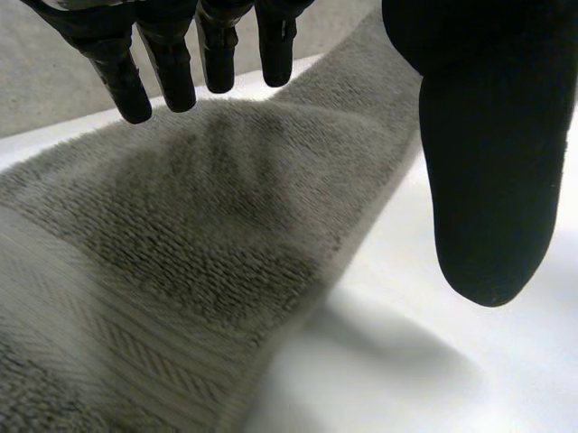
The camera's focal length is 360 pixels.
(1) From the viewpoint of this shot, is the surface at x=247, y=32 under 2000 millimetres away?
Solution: Yes.
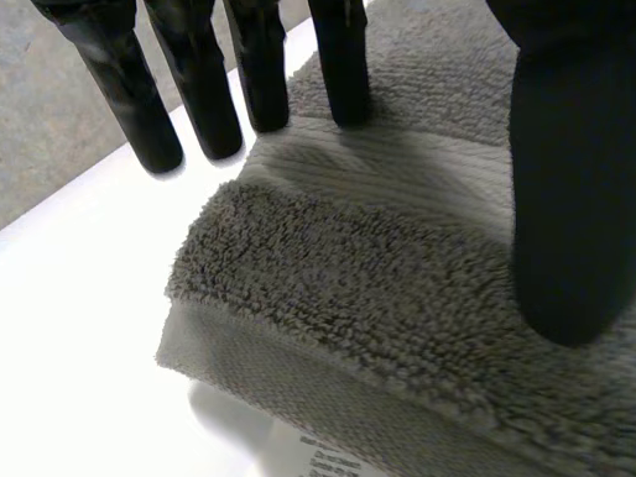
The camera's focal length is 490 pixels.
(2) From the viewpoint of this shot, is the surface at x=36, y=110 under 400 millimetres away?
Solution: No.
